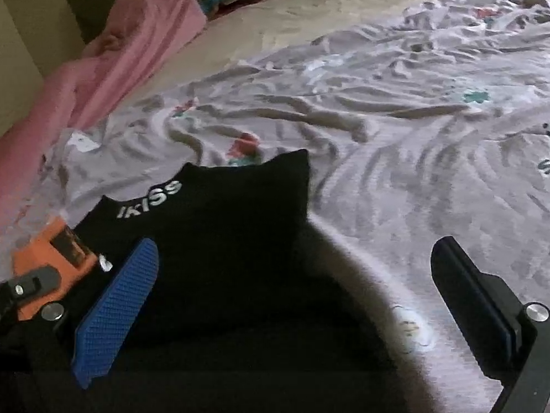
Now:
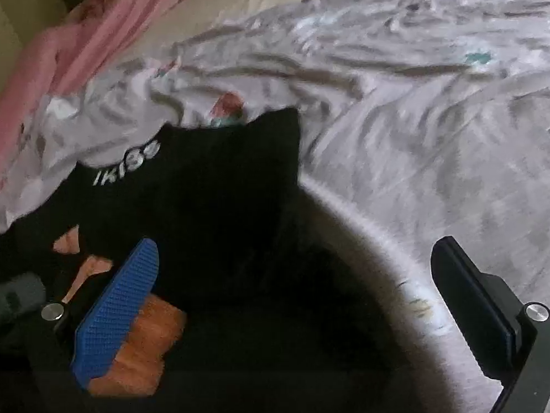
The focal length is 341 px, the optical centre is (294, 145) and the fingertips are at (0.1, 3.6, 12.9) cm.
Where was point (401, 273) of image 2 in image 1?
[394, 298]
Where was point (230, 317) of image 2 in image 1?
[243, 336]
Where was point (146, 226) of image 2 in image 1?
[169, 257]
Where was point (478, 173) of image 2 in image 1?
[469, 209]
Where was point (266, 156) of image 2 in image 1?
[278, 196]
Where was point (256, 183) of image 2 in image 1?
[269, 221]
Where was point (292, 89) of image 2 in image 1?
[302, 132]
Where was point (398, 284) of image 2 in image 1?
[391, 308]
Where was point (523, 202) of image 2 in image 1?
[508, 235]
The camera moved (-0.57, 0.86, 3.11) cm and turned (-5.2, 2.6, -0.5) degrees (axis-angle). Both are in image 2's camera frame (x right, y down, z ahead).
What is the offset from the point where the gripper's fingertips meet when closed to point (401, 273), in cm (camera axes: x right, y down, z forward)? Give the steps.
In image 1: (394, 298)
Lens distortion: too large to triangulate
Estimated depth ≈ 16.6 cm
Right of the camera ≈ 5.7 cm
Down from the camera ≈ 6.8 cm
Offset = (right, down, depth) - fingertips = (5.7, 6.8, 16.6) - (0.1, 3.6, 12.9) = (5.6, 3.2, 3.7) cm
Between the fingers? no
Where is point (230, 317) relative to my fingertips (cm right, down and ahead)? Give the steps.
In image 1: (243, 336)
Lens distortion: too large to triangulate
Estimated depth ≈ 18.5 cm
Right of the camera ≈ -3.9 cm
Down from the camera ≈ 10.4 cm
Offset = (right, down, depth) - fingertips = (-3.9, 10.4, 18.5) - (0.1, 3.6, 12.9) = (-4.0, 6.8, 5.6) cm
Between the fingers? no
